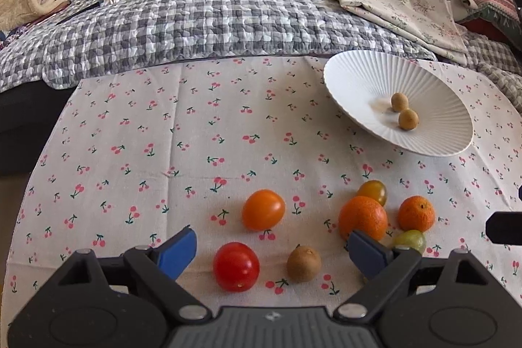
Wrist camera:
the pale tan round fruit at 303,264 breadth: 1 in
